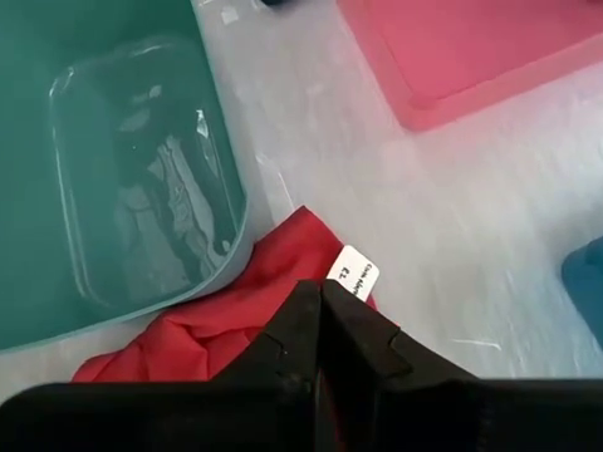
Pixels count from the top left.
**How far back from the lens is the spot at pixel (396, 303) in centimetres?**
31.1

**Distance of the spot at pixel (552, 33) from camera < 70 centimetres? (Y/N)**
Y

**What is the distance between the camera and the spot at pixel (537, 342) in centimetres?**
29.8

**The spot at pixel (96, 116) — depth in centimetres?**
36.1

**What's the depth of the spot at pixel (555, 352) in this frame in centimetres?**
29.5

